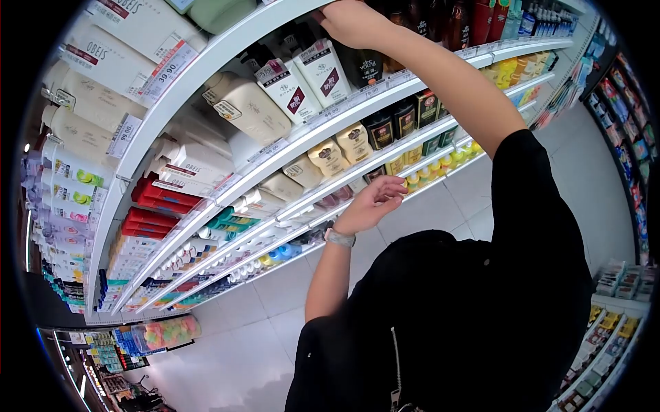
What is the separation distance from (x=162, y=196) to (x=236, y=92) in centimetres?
30.5

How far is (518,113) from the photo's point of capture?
0.613 feet

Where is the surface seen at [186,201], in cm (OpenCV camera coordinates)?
(-39.7, -2.1, 44.1)

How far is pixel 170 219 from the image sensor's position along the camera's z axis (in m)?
0.47

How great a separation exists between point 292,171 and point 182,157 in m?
0.34

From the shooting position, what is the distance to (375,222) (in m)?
0.40

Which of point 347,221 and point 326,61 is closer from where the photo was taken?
point 326,61

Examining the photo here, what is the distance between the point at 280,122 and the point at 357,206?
24.2 centimetres

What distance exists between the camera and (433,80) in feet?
0.73

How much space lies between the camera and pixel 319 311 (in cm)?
41.1

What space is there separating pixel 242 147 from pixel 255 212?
0.868 feet

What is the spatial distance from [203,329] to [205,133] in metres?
2.14

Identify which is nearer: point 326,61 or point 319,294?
point 326,61

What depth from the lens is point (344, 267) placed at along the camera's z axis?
0.43 metres

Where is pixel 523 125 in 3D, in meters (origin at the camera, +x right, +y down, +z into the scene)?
(0.248, -0.115, 0.185)

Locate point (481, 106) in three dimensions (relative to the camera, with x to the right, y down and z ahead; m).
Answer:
(0.178, -0.131, 0.197)

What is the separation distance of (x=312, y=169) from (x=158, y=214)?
19.95 inches

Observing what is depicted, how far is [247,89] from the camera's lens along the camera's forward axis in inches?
11.96

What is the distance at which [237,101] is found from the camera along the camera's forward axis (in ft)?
0.99

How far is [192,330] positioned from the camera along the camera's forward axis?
1.52 meters
